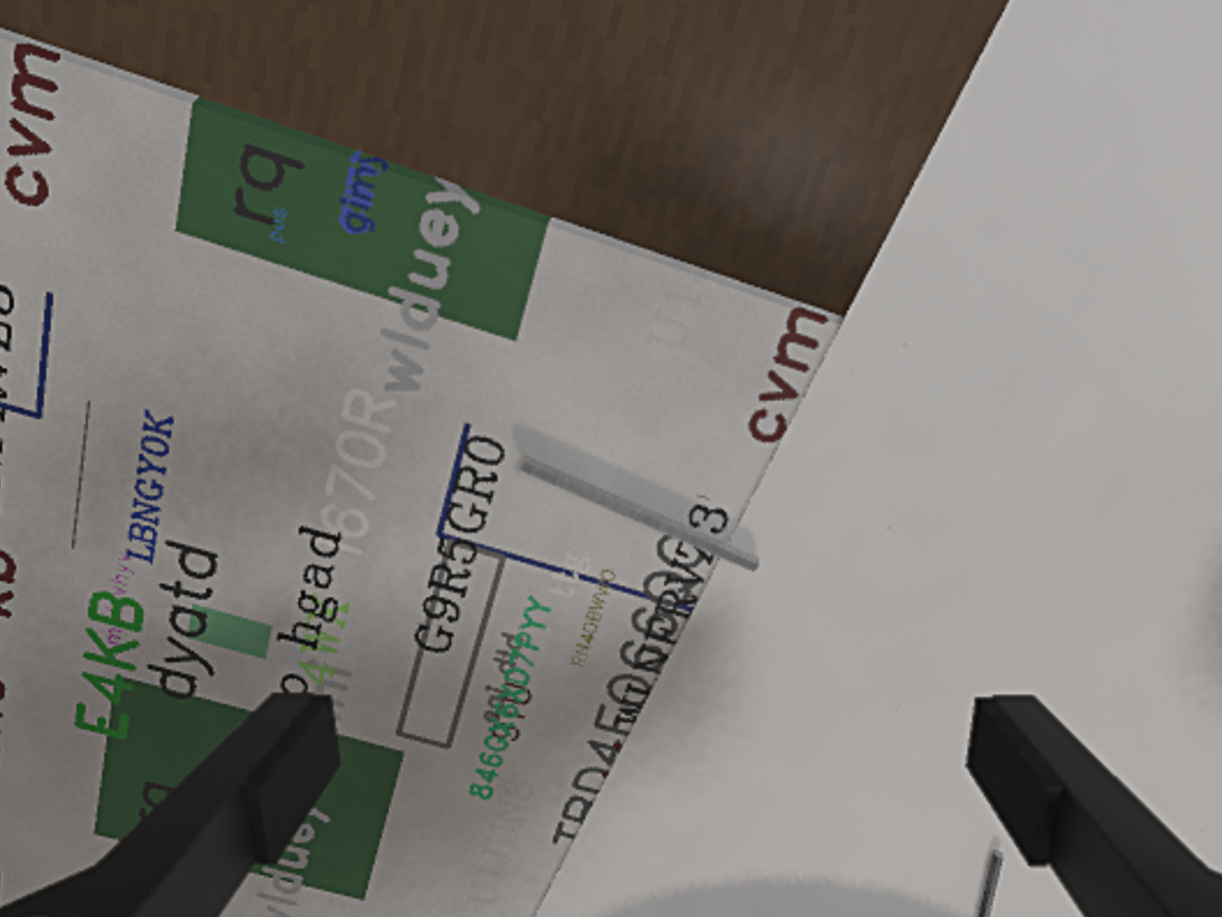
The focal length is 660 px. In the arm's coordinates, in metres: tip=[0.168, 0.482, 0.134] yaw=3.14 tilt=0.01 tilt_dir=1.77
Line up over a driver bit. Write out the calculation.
Driver bit: pixel (639, 515)
Spot straight below the gripper: (653, 529)
Gap right in the image ≈ -0.003 m
Gap up in the image ≈ 0.005 m
Image right, in the arm's axes = (cos(yaw), sin(yaw)) = (cos(3.14), sin(3.14)) = (-1.000, 0.002)
Image up, in the arm's axes = (-sin(yaw), cos(yaw)) = (-0.002, -1.000)
Move = gap right · image right + gap up · image up = -0.003 · (-1.000, 0.002) + 0.005 · (-0.002, -1.000) = (0.003, -0.005) m
Goal = tip + move = (0.168, 0.482) + (0.003, -0.005) = (0.171, 0.477) m
Length of the move = √(0.003² + (-0.005)²) = 0.006 m
Lined up before the move (within 0.02 m)? 0.006 < 0.02, so yes
